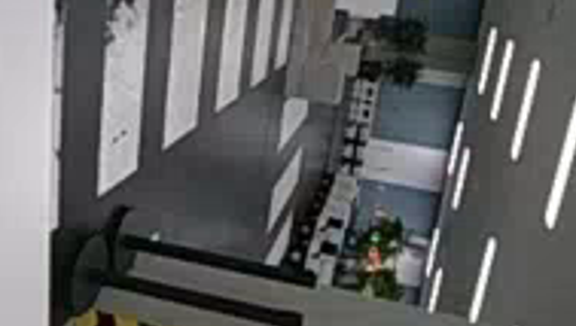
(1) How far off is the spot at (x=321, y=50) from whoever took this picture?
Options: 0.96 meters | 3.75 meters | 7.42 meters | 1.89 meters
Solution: 7.42 meters
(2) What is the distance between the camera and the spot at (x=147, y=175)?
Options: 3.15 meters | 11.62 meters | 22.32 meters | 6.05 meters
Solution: 3.15 meters
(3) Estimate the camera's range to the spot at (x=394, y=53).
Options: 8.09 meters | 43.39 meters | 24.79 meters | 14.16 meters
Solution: 14.16 meters
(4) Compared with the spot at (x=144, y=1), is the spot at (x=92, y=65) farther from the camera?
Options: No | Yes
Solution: No
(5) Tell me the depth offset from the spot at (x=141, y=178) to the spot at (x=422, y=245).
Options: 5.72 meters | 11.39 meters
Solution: 11.39 meters
